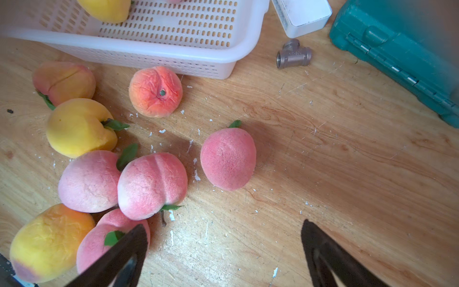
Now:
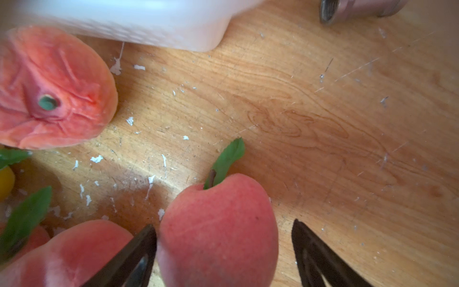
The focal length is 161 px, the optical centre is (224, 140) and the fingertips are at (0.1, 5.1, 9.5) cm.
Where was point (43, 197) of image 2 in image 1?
[134, 147]
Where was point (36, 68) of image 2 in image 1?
[163, 79]
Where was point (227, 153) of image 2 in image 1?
[232, 125]
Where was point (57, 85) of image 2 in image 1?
[168, 85]
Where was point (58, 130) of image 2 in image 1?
[163, 104]
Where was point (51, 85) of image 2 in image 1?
[165, 86]
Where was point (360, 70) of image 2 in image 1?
[298, 88]
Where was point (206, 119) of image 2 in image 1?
[222, 111]
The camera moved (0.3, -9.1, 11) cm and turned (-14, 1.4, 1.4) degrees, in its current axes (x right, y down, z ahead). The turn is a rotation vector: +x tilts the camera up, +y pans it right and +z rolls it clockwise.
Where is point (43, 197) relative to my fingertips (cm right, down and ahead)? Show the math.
In image 1: (134, 147)
Lens distortion: small
With the camera's turn undone = (134, 147) rotated by (14, -1.4, -1.4) degrees = (127, 109)
Disparity in y = 109 - 197 = -88 px
Pixels from centre = 109 - 140 = -31 px
Depth = (focal length * move down - pixels from centre * move ahead) / disparity = (161 * (-9.1) - (-31) * 11) / (-88) = (-1465.1 - (-341)) / (-88) = -1124.1 / (-88) = 12.8 cm
Right of the camera: about -14.5 cm
Down from the camera: about 4.3 cm
Offset = (right, down, depth) - fingertips = (-14.5, 4.3, 12.8) - (0.1, 5.1, 9.5) = (-14.6, -0.8, 3.3) cm
Between the fingers? no
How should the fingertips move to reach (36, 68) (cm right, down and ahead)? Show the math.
In image 1: (163, 79)
Lens distortion: small
With the camera's turn undone = (163, 79) rotated by (14, -1.4, -1.4) degrees = (147, 29)
Disparity in x = 147 - 36 = 111 px
Pixels from centre = 147 - 224 = -77 px
Depth = (focal length * move right - pixels from centre * move ahead) / disparity = (161 * 0.3 - (-77) * 11) / 111 = (48.3 - (-847)) / 111 = 895.3 / 111 = 8.1 cm
Right of the camera: about -9.5 cm
Down from the camera: about -3.3 cm
Offset = (right, down, depth) - fingertips = (-9.5, -3.3, 8.1) - (0.1, 5.1, 9.5) = (-9.6, -8.4, -1.4) cm
Between the fingers? no
